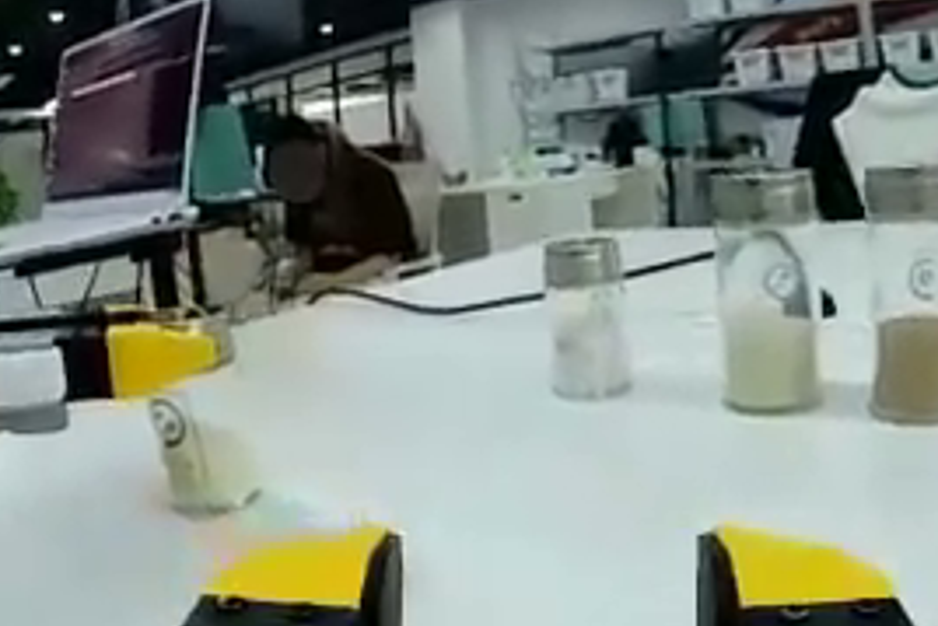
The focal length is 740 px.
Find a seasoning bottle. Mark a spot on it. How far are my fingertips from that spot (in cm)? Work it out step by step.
Where the fingertips would meet: at (610, 508), depth ≈ 12.8 cm
Seasoning bottle: at (761, 208), depth ≈ 35.2 cm
Forward = object depth − fingertip depth = 35.2 − 12.8 = 22.4 cm
Right of the fingertips ≈ 9.3 cm
Down from the fingertips ≈ -5.5 cm
Distance = √(forward² + right² + down²) = √(22.4² + 9.3² + (-5.5)²) = 24.9 cm
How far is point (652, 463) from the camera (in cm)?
32.2
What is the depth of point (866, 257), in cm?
76.8
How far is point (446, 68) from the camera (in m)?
5.688
